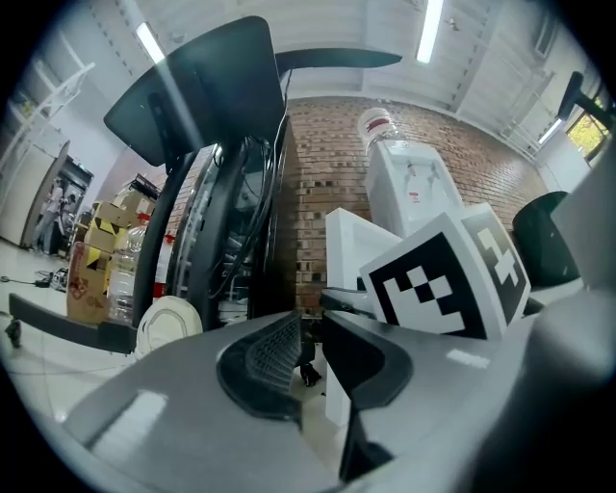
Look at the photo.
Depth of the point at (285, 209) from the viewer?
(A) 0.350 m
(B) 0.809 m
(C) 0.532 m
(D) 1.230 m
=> C
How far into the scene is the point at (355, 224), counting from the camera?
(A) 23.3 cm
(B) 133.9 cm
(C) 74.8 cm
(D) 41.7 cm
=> A
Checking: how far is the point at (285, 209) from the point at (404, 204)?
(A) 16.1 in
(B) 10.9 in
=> A
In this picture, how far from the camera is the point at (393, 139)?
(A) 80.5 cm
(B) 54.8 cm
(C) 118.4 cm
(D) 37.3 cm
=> B
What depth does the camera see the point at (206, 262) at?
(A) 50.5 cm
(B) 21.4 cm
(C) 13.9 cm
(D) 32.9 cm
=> B
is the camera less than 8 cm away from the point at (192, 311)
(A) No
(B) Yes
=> A
